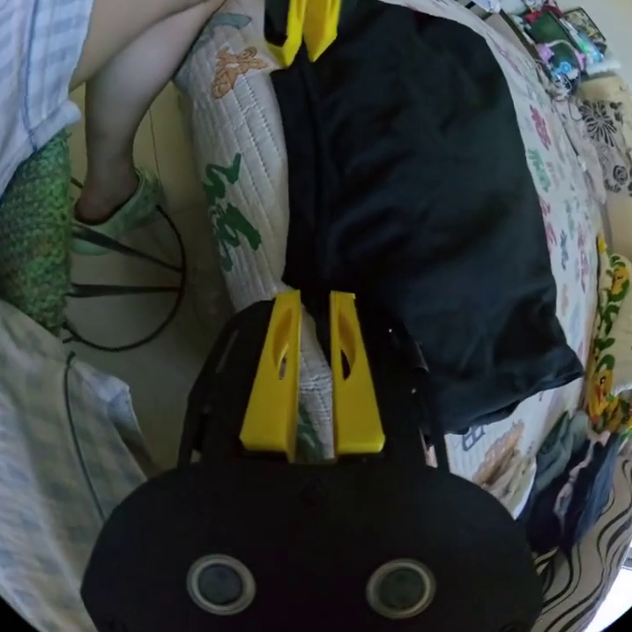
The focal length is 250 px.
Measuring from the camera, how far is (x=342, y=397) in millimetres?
71

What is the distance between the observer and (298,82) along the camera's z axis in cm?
12.3

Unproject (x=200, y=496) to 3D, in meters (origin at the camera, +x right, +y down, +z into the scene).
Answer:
(-0.026, 0.041, 0.044)

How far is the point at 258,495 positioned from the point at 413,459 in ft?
0.13

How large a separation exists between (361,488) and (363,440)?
0.01m

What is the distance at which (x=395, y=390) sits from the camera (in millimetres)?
73

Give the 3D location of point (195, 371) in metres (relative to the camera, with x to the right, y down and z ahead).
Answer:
(-0.301, 0.141, 0.571)

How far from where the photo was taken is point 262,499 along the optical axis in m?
0.04

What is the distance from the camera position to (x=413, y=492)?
0.04 m

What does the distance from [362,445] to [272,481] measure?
0.98 inches

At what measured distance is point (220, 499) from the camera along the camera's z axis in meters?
0.04

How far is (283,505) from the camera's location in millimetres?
44

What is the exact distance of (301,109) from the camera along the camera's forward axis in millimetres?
131

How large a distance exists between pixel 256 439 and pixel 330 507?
0.087 feet

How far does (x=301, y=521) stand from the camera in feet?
0.14

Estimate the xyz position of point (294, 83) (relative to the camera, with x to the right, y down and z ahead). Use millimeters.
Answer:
(-15, -159, 124)
